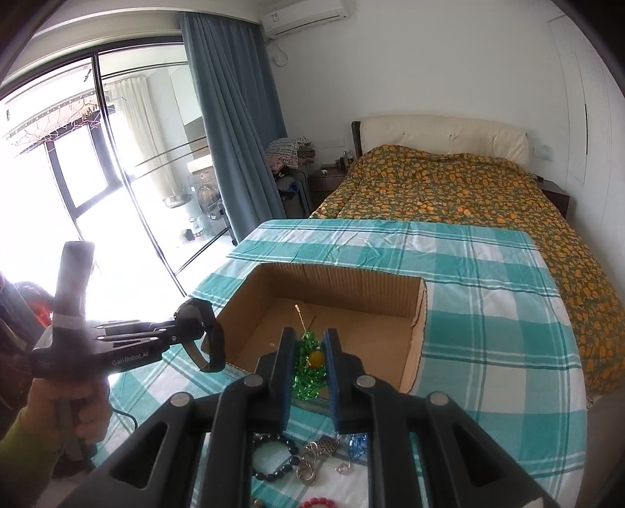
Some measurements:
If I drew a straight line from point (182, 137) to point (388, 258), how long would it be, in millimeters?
2935
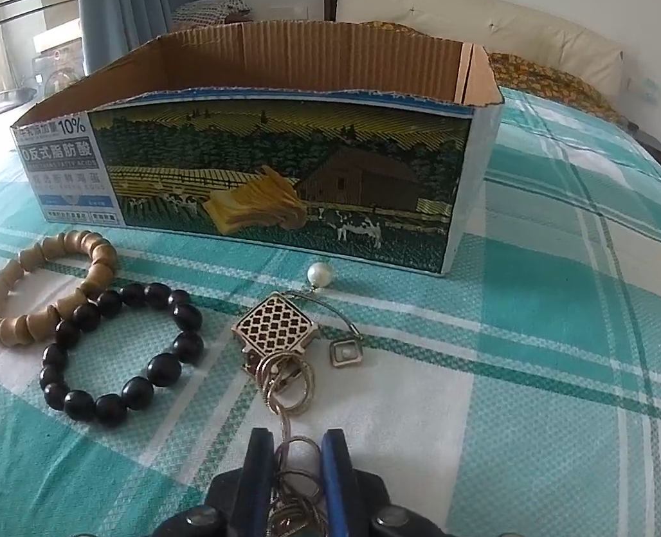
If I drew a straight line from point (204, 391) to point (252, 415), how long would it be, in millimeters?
21
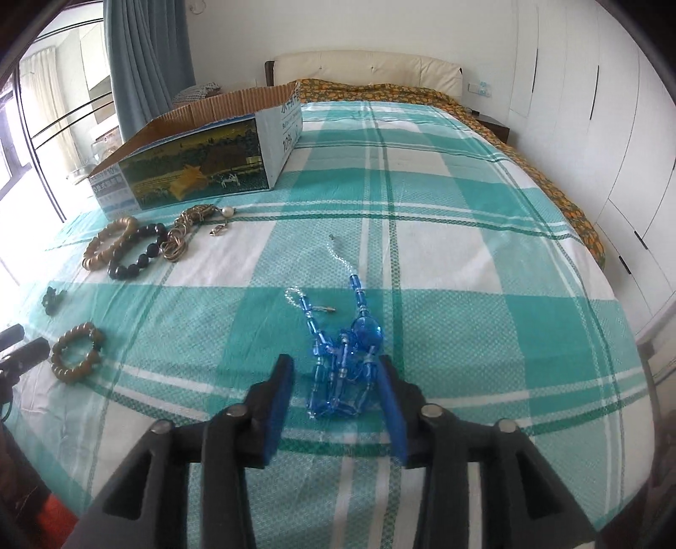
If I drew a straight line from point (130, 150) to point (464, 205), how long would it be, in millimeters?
490
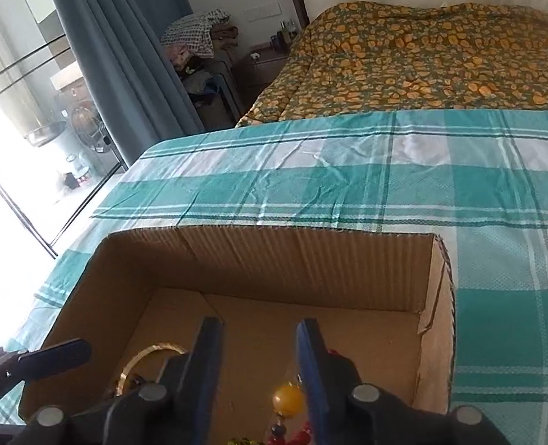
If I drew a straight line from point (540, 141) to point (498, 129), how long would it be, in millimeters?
65
